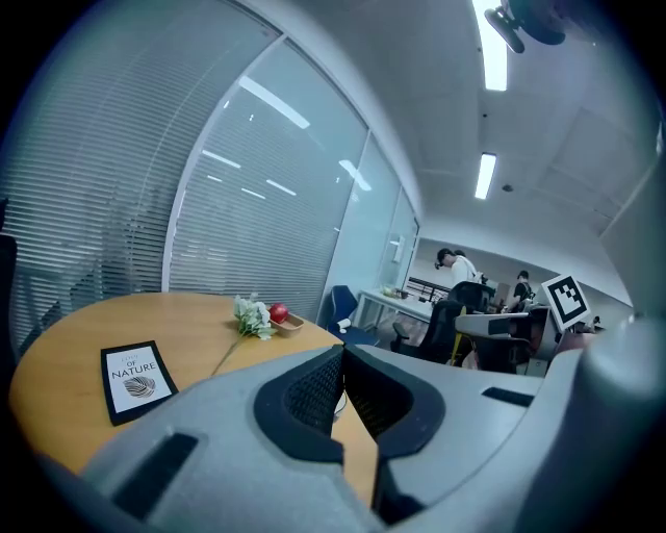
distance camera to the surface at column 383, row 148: 148 cm
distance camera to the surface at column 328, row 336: 64 cm
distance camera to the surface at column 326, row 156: 99 cm
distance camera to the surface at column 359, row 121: 112 cm
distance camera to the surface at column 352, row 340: 126 cm
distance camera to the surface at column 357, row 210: 145 cm
